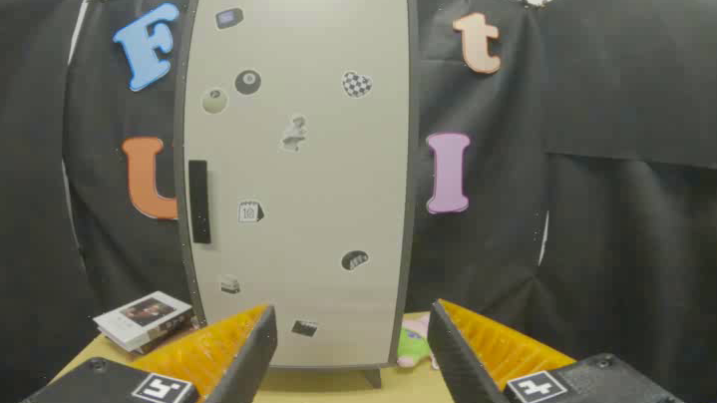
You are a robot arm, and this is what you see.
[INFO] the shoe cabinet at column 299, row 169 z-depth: 0.48 m
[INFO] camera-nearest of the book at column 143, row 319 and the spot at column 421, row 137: The book at column 143, row 319
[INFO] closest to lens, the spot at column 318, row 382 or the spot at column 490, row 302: The spot at column 318, row 382
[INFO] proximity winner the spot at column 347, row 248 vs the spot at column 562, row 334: The spot at column 347, row 248
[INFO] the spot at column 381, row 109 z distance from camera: 0.48 m
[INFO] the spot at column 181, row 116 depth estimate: 0.45 m
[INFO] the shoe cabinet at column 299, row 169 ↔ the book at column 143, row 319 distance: 0.66 m
